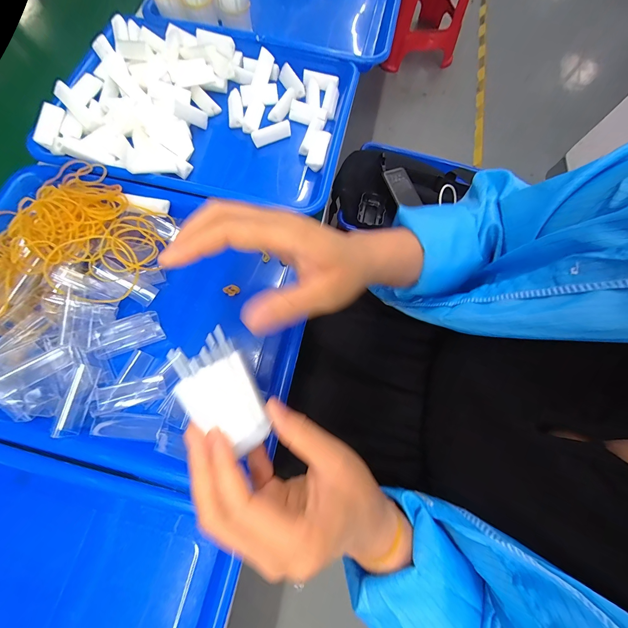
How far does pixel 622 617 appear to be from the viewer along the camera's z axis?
0.435 feet

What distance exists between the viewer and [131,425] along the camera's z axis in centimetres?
23.9

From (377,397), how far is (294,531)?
208mm

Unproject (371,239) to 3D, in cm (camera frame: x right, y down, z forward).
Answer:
(4.6, -6.0, 23.7)

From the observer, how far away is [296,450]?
183 mm

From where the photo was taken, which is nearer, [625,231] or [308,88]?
[625,231]

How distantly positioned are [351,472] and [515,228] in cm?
23.9

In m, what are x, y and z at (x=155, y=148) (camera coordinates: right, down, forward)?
(-0.175, -0.183, 0.320)

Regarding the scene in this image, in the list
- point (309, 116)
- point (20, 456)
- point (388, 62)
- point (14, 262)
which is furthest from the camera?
point (388, 62)

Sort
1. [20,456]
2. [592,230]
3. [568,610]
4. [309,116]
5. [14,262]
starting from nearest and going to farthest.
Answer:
[568,610], [592,230], [20,456], [14,262], [309,116]

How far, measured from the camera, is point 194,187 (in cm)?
30.2

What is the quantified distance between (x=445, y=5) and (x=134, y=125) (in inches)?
88.98

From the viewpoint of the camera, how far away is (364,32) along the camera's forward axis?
18.46 inches

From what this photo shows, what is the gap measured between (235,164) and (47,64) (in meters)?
1.575

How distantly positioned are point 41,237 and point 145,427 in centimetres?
18.6

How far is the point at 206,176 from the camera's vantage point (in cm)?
34.8

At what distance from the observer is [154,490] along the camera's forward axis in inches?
8.63

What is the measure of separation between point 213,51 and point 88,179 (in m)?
0.225

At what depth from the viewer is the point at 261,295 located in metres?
0.179

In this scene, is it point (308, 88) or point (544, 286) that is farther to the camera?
point (308, 88)

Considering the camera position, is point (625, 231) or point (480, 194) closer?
point (625, 231)

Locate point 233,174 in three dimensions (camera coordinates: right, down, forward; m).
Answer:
(-0.098, -0.170, 0.354)

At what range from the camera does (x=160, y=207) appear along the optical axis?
28.7 cm
